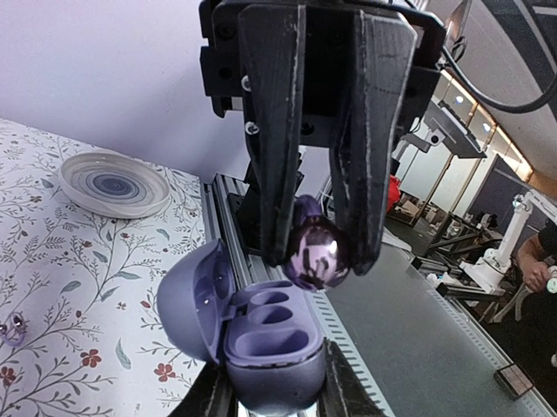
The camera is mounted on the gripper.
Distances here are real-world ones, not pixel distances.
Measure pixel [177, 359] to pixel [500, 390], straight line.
0.515m
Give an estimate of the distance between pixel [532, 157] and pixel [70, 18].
6.187m
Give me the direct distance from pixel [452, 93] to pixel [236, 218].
4.901m
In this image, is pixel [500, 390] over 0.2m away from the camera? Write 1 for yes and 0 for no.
1
